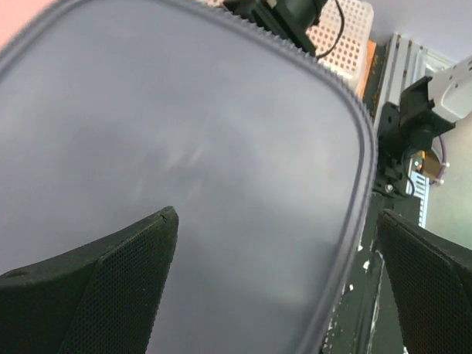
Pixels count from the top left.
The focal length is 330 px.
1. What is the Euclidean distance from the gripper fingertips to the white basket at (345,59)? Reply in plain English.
The gap between the jaw tips and the white basket at (345,59) is about 44.5 centimeters.
